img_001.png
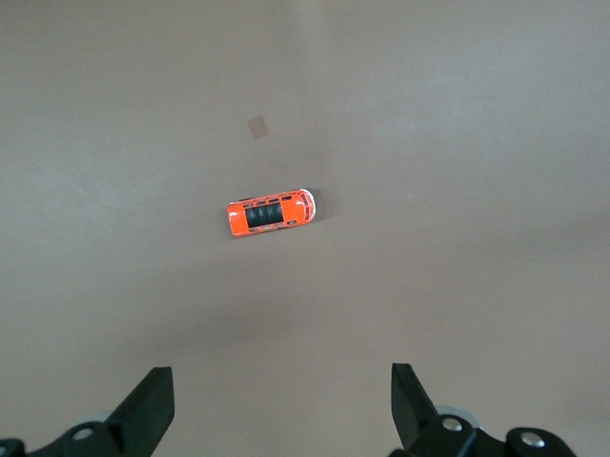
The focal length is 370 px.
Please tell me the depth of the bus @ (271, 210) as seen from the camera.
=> ~0.506 m
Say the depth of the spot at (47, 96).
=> ~0.546 m
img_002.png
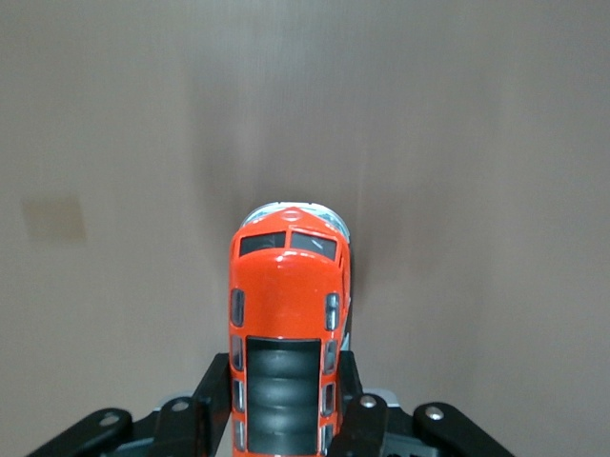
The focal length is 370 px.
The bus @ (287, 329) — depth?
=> ~0.130 m
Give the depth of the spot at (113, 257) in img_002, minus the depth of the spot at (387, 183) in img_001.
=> -0.365 m
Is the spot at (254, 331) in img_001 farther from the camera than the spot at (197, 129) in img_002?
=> yes
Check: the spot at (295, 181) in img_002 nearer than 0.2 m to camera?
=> yes
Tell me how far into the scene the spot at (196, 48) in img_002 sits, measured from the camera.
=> ~0.161 m
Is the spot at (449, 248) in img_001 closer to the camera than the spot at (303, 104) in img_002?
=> no
